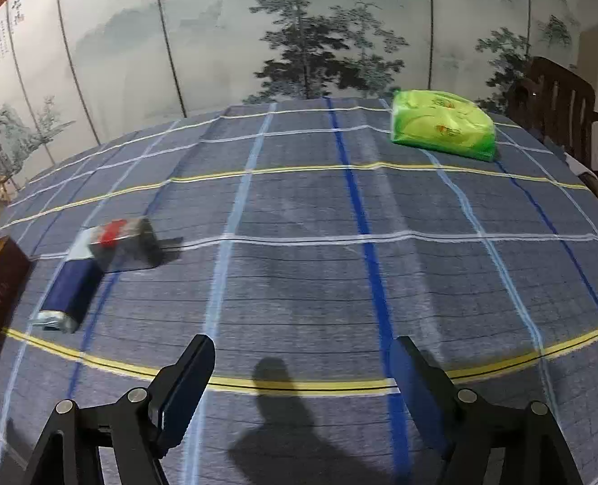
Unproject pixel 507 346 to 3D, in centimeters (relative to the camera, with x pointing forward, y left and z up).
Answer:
(12.4, -12.6, -6.0)

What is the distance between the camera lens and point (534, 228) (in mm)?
193

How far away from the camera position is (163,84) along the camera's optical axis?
877 millimetres

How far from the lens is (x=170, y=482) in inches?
3.50

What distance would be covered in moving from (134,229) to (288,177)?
15.3cm

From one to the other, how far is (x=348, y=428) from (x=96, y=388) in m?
0.157

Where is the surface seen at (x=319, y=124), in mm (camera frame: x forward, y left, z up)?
(379, -30, 173)

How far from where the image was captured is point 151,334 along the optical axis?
0.156 metres

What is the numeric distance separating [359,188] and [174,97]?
40.26 inches

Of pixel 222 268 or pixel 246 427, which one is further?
pixel 222 268

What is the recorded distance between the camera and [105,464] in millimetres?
90

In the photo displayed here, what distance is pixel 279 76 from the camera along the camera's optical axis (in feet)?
2.879

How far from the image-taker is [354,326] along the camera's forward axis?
15.0 cm

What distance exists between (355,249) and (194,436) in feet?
0.512

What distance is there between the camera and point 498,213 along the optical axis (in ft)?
0.689

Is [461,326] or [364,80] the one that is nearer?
[461,326]

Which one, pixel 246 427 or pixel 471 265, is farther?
pixel 471 265

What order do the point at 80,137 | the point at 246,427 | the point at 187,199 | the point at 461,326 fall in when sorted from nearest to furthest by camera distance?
the point at 246,427 < the point at 461,326 < the point at 187,199 < the point at 80,137

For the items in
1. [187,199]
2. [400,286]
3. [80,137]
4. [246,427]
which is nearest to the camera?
[246,427]

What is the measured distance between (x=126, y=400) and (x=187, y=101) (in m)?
1.139

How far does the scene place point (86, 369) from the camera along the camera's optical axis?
13.6 cm

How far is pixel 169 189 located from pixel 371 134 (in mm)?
259

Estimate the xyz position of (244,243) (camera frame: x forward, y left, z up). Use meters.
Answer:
(0.208, 0.041, 0.000)
